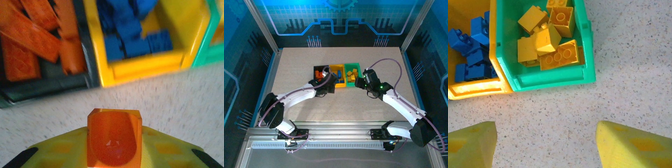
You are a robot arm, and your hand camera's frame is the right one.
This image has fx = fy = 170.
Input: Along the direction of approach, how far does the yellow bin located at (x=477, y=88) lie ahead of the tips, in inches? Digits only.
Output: 5.9
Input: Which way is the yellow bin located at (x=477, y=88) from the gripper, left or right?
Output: left
